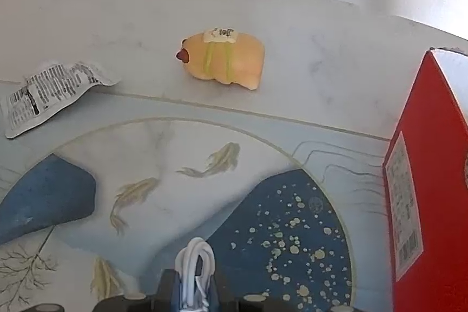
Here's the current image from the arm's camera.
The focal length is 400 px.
Which way the tall red box at pixel (437, 195) moves to reach the yellow pig toy, left or right in the image: left.
Which way the white packet moves to reach the yellow pig toy, left or right in the image: right.
In image terms, the vertical direction the white packet must move to reach the tall red box at pixel (437, 195) is down.
toward the tall red box at pixel (437, 195), the camera-relative depth direction for the white packet: closer
